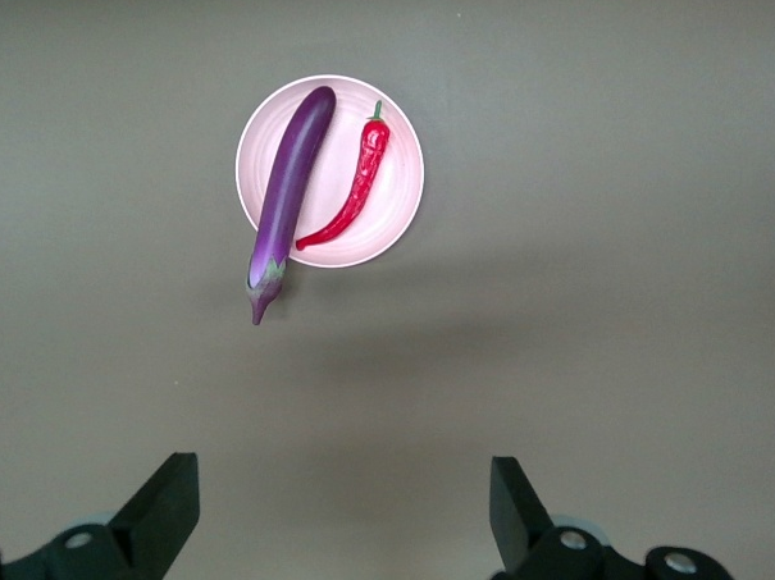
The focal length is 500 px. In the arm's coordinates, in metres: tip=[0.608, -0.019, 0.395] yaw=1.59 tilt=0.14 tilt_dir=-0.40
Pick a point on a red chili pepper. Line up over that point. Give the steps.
Red chili pepper: at (375, 131)
Going straight down, the gripper lands at: (389, 257)
Gap right in the image ≈ -0.011 m
Gap up in the image ≈ 0.135 m
Image right, in the arm's axes = (cos(yaw), sin(yaw)) = (cos(1.59), sin(1.59)) = (-0.019, 1.000)
Image up, in the arm's axes = (-sin(yaw), cos(yaw)) = (-1.000, -0.019)
Move = gap right × image right + gap up × image up = -0.011 × (-0.019, 1.000) + 0.135 × (-1.000, -0.019) = (-0.135, -0.014) m
Target = tip + move = (0.608, -0.019) + (-0.135, -0.014) = (0.473, -0.033) m
Length of the move = √((-0.135)² + (-0.014)²) = 0.136 m
Lined up before moving (within 0.02 m)? 0.136 ≥ 0.02, so no
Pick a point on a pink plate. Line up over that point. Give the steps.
Pink plate: at (387, 215)
Going straight down, the gripper lands at: (389, 257)
Gap right in the image ≈ -0.001 m
Gap up in the image ≈ 0.047 m
Image right, in the arm's axes = (cos(yaw), sin(yaw)) = (cos(1.59), sin(1.59)) = (-0.019, 1.000)
Image up, in the arm's axes = (-sin(yaw), cos(yaw)) = (-1.000, -0.019)
Move = gap right × image right + gap up × image up = -0.001 × (-0.019, 1.000) + 0.047 × (-1.000, -0.019) = (-0.047, -0.002) m
Target = tip + move = (0.608, -0.019) + (-0.047, -0.002) = (0.561, -0.021) m
Length of the move = √((-0.047)² + (-0.002)²) = 0.047 m
Lined up before moving (within 0.02 m)? 0.047 ≥ 0.02, so no
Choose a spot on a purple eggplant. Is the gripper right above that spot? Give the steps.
Purple eggplant: at (304, 135)
Going straight down, the gripper lands at: (389, 257)
Gap right in the image ≈ -0.081 m
Gap up in the image ≈ 0.132 m
Image right, in the arm's axes = (cos(yaw), sin(yaw)) = (cos(1.59), sin(1.59)) = (-0.019, 1.000)
Image up, in the arm's axes = (-sin(yaw), cos(yaw)) = (-1.000, -0.019)
Move = gap right × image right + gap up × image up = -0.081 × (-0.019, 1.000) + 0.132 × (-1.000, -0.019) = (-0.130, -0.084) m
Target = tip + move = (0.608, -0.019) + (-0.130, -0.084) = (0.478, -0.103) m
Length of the move = √((-0.130)² + (-0.084)²) = 0.155 m
Lined up (within 0.02 m)? 0.155 ≥ 0.02, so no
